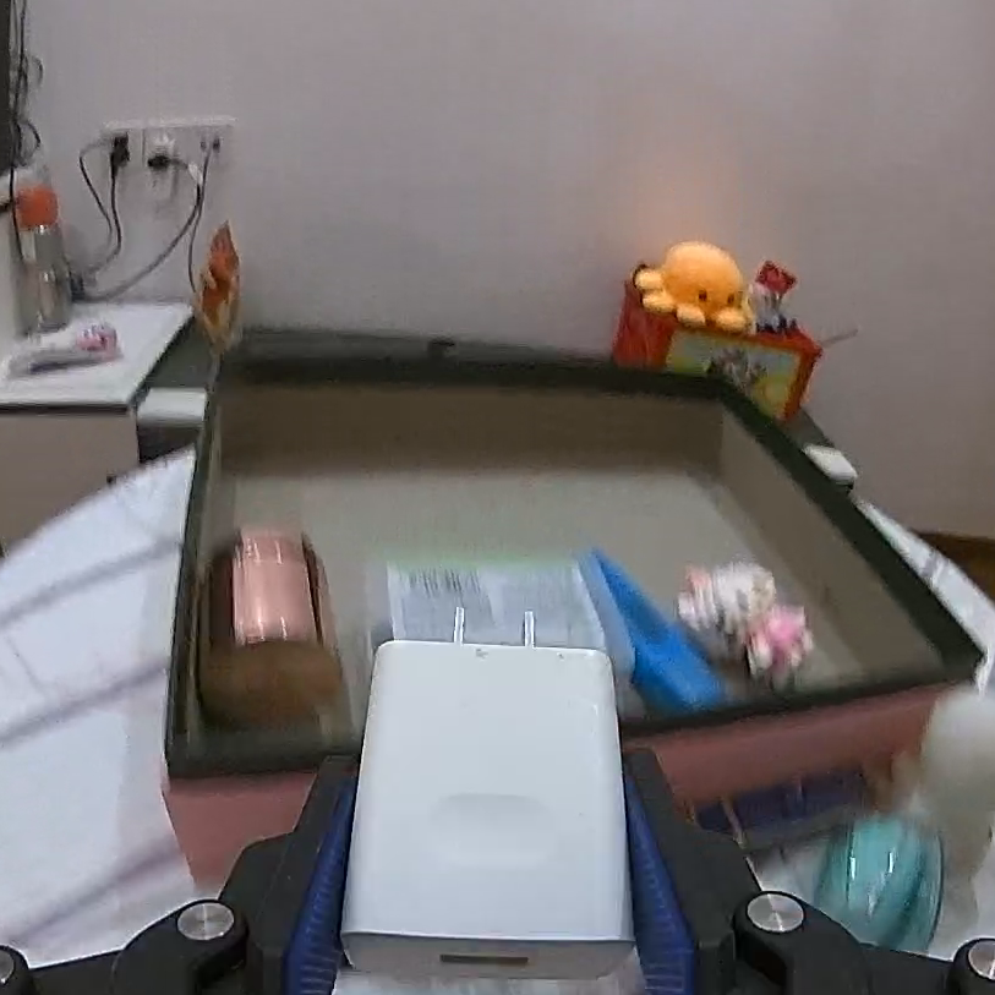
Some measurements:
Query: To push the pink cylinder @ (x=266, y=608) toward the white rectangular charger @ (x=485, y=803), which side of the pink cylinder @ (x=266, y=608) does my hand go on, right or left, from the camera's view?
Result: Left.
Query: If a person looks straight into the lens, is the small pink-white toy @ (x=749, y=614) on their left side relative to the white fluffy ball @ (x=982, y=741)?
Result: No.
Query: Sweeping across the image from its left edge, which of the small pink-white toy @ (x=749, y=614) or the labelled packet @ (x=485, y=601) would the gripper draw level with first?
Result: The labelled packet.
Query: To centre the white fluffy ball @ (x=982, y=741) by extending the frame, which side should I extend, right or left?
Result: Right.
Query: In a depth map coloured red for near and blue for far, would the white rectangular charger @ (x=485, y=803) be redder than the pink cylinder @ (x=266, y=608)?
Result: Yes.
